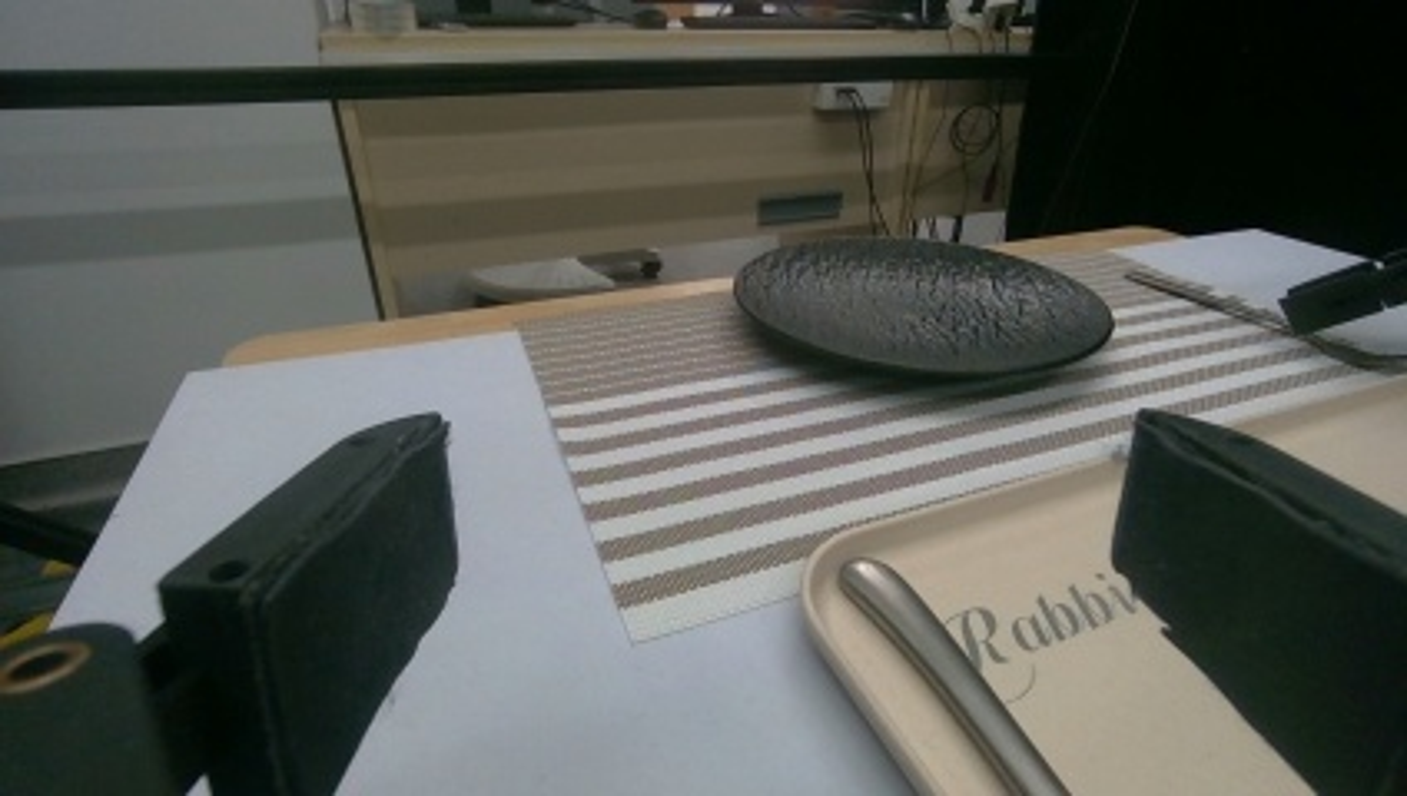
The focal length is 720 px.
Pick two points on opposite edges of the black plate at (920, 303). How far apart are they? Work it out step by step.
Actual size ≈ 20.0 cm
Edge pixels: (734, 291), (1114, 326)
Size in pixels = sqrt((1114 - 734)^2 + (326 - 291)^2) = 382 px
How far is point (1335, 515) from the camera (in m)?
0.066
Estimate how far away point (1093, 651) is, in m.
0.209
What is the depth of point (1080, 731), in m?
0.186
